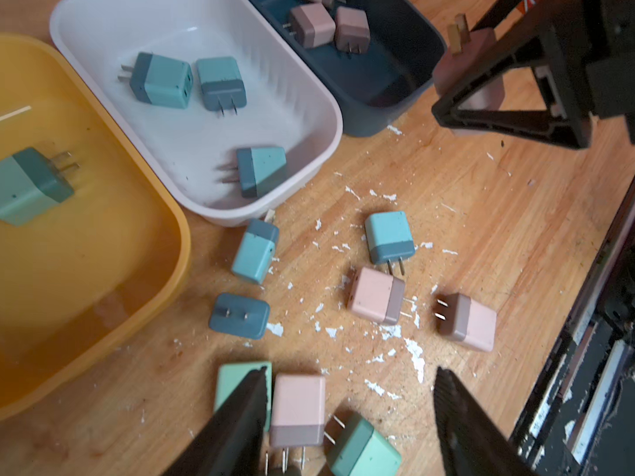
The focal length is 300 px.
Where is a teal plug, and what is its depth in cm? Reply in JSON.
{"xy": [21, 187], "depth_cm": 22.7}
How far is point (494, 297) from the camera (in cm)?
32.8
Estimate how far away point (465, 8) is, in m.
0.488
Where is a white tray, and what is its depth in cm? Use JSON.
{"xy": [171, 9], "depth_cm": 31.4}
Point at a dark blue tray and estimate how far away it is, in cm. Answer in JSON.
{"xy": [375, 83], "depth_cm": 38.4}
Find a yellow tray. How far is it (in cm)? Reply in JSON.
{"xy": [36, 295], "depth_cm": 23.1}
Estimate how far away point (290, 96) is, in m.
0.325
